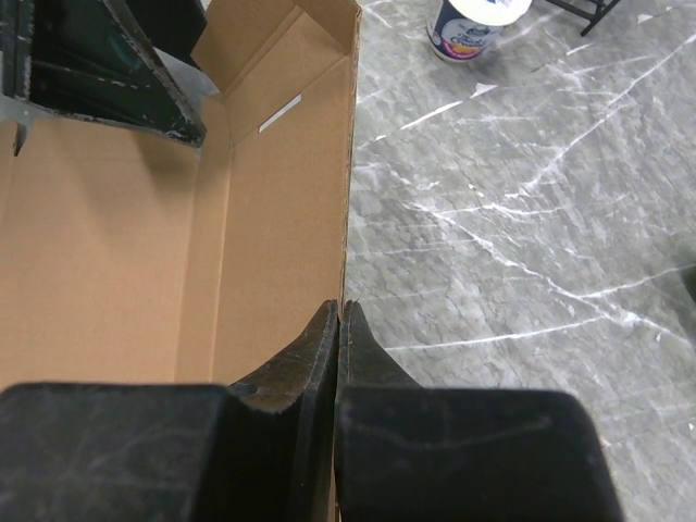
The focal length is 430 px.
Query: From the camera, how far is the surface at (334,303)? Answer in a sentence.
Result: I'd estimate 0.140 metres.
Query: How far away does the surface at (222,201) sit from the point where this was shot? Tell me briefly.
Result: Somewhere near 0.262 metres.
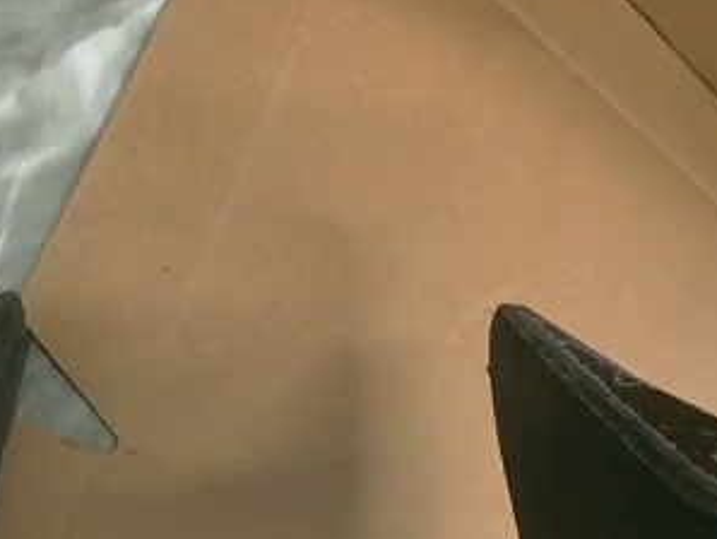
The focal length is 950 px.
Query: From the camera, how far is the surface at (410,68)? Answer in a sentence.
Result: I'd estimate 0.210 metres.
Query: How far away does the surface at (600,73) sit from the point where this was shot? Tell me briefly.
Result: Somewhere near 0.253 metres.
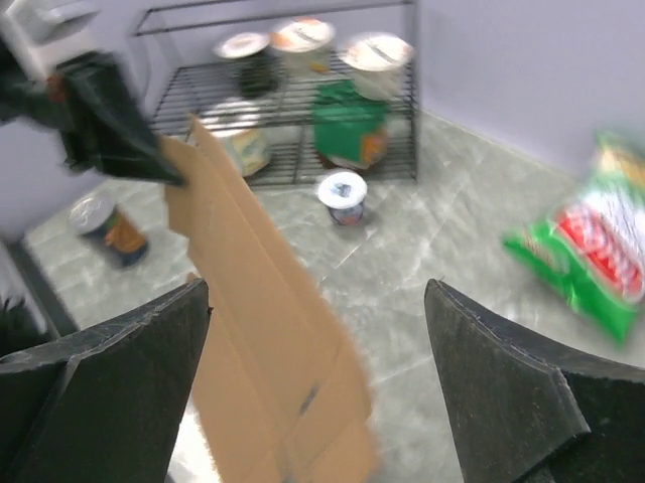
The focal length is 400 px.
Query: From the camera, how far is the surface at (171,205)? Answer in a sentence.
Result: I'd estimate 0.411 metres.
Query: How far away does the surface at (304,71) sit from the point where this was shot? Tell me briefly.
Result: Somewhere near 0.624 metres.
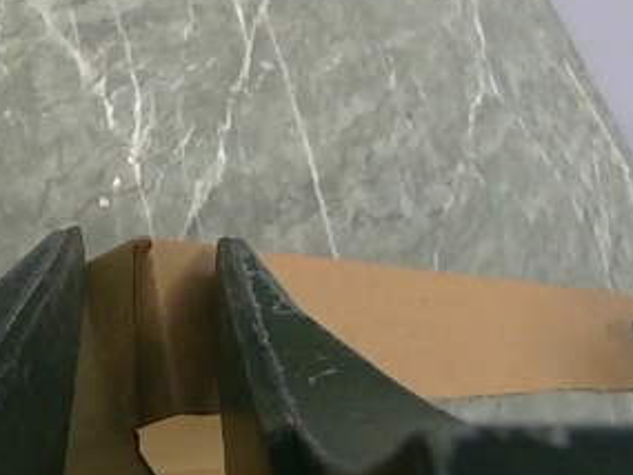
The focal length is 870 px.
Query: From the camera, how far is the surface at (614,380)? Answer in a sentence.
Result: I'd estimate 0.241 metres.
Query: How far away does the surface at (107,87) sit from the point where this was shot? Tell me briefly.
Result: Somewhere near 0.325 metres.
